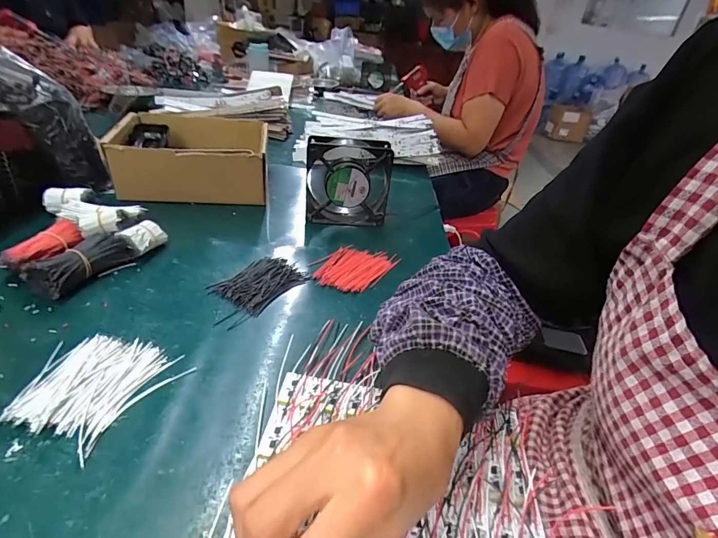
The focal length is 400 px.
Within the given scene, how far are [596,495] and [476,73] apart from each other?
38.85 inches

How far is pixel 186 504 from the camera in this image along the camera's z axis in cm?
25.4

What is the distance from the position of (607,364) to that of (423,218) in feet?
1.426

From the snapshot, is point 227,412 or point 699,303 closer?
point 699,303

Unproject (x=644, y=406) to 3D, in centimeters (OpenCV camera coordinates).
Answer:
(15.7, 7.6, 22.0)

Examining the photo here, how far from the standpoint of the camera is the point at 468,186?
1.214 meters

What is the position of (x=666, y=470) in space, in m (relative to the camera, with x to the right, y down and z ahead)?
(0.159, 0.104, 0.207)

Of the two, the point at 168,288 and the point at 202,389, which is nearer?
the point at 202,389

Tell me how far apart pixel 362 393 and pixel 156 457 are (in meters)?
0.155

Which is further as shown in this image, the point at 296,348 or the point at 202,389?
the point at 296,348

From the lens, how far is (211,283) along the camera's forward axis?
44.9 cm

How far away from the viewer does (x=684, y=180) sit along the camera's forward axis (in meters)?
0.215

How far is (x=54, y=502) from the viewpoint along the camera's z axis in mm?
246

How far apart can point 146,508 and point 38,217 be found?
451 millimetres

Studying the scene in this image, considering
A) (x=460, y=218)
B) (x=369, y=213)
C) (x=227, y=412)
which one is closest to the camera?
(x=227, y=412)

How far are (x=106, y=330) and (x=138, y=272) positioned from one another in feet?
0.328

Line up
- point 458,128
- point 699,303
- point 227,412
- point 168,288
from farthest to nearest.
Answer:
point 458,128
point 168,288
point 227,412
point 699,303

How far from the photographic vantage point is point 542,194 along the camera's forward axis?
33.9cm

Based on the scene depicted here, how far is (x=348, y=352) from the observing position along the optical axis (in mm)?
375

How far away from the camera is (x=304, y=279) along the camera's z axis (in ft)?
1.549

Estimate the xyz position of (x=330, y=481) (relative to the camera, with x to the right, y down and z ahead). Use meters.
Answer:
(-0.013, 0.096, 0.181)

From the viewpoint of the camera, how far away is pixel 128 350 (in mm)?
351

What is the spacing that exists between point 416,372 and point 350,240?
0.360 metres
